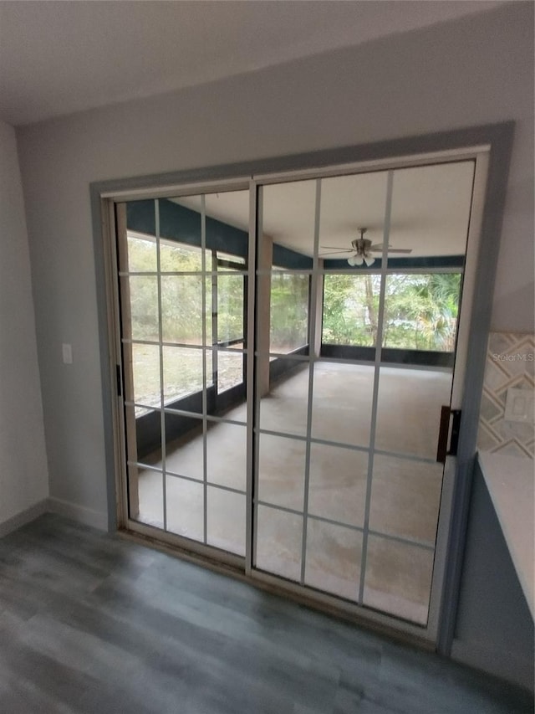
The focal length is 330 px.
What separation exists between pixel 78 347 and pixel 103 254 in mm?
578

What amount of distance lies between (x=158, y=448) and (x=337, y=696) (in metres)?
1.45

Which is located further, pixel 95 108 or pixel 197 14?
pixel 95 108

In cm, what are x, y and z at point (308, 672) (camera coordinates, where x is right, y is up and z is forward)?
(17, -127, 135)

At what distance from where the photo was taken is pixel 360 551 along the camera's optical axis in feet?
6.44

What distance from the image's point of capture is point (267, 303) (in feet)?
5.34

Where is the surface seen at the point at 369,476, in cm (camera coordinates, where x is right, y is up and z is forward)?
(47, -56, 155)

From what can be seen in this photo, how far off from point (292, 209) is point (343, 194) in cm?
24

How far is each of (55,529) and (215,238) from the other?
6.78ft

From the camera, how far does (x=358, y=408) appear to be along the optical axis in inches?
64.9

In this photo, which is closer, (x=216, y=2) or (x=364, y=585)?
(x=216, y=2)

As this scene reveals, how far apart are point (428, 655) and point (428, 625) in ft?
0.35

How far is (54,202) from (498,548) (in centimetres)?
271

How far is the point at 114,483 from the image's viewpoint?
81.8 inches

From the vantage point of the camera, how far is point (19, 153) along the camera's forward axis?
1.92 meters

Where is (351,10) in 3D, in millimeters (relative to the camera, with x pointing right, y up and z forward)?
(283, 1168, 1129)

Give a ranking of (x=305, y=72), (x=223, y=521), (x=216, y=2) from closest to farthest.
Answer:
(x=216, y=2)
(x=305, y=72)
(x=223, y=521)

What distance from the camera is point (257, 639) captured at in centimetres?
147

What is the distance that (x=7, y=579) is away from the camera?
175 cm

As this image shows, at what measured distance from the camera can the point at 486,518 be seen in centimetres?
129

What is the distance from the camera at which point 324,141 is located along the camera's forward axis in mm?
1339

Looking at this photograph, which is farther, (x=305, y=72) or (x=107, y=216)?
(x=107, y=216)

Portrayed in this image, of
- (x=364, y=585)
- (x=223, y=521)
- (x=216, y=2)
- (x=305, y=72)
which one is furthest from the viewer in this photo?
(x=223, y=521)
